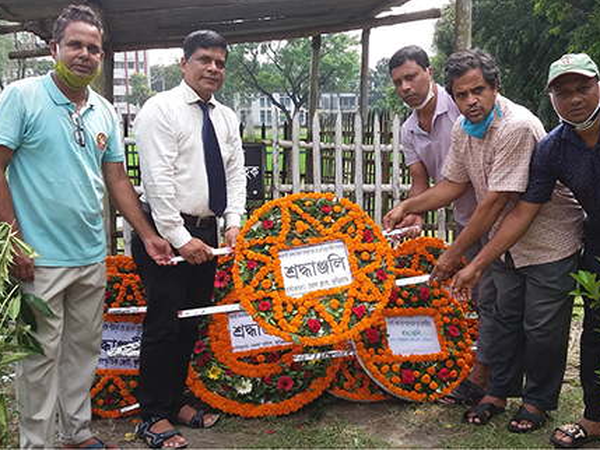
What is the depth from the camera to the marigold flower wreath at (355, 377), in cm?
373.0
